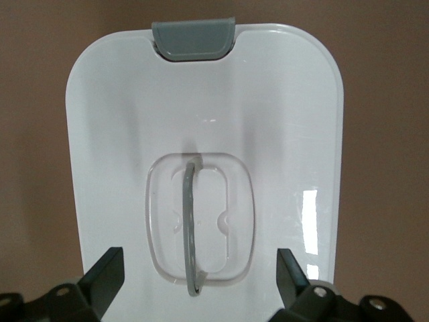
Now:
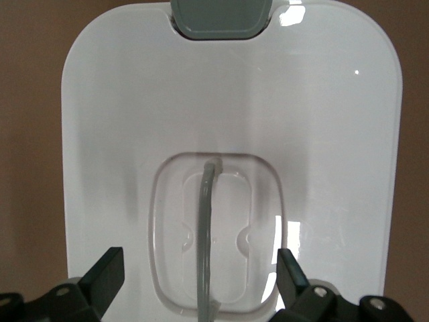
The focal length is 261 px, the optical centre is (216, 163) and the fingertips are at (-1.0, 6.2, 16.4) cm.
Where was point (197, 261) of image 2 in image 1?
[184, 243]
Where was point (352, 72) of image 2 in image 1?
[301, 84]
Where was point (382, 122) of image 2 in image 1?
[327, 123]
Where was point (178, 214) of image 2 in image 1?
[169, 203]
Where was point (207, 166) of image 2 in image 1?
[188, 165]
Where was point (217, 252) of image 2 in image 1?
[201, 232]
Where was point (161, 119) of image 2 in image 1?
[150, 127]
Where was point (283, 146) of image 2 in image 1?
[250, 146]
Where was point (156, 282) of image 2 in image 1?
[154, 258]
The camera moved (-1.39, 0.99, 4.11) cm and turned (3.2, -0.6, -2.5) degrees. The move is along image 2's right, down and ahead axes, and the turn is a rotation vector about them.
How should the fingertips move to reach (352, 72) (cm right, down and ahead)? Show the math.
In image 1: (301, 84)
Lens distortion: small
Corrected for the turn = (301, 84) rotated by (-3.2, 0.6, 2.5) degrees = (306, 103)
Parallax in x = 306 - 352 = -46 px
Pixels from centre = 306 - 216 = 90 px
Depth = (focal length * move right - pixels from centre * move ahead) / parallax = (261 * (-1.39) - 90 * 4.11) / (-46) = (-362.79 - 369.9) / (-46) = -732.69 / (-46) = 15.9 cm
Right of the camera = (x - centre x) * depth / focal length = (352 - 216) * 15.9 / 261 = 8.3 cm
Down from the camera = (y - centre y) * depth / focal length = (72 - 163) * 15.9 / 261 = -5.5 cm
Offset = (right, down, depth) - fingertips = (8.3, -5.5, 15.9) - (-1.0, 6.2, 16.4) = (9.3, -11.7, -0.5) cm
Between the fingers? no
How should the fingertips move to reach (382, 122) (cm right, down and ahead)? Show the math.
In image 1: (327, 123)
Lens distortion: small
Corrected for the turn = (327, 123) rotated by (-3.2, 0.6, 2.5) degrees = (331, 143)
Parallax in x = 331 - 382 = -51 px
Pixels from centre = 331 - 216 = 115 px
Depth = (focal length * move right - pixels from centre * move ahead) / parallax = (261 * (-1.39) - 115 * 4.11) / (-51) = (-362.79 - 472.65) / (-51) = -835.44 / (-51) = 16.4 cm
Right of the camera ~ 10.6 cm
Down from the camera ~ -2.6 cm
Offset = (right, down, depth) - fingertips = (10.6, -2.6, 16.4) - (-1.0, 6.2, 16.4) = (11.6, -8.8, 0.0) cm
Between the fingers? no
